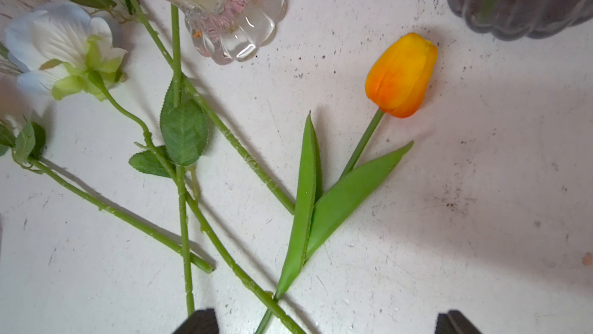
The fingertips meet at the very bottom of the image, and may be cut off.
* **wrist frame vert delta from the tool axis to the white-blue rose (centimetres; count up as positive):** 7.0
* **required lateral move for the white-blue rose:** left
* **hand move to the orange tulip near <400, 75> (centimetres; positive means right and up and forward):** 3.7, 6.0, 10.1
* **the long stem near <201, 264> left-right relation to gripper:** left
* **gripper advance to level with the white-blue rose (centimetres):** 18.2
* **forward reach from fingertips to the long stem near <201, 264> (centimetres):** 9.6
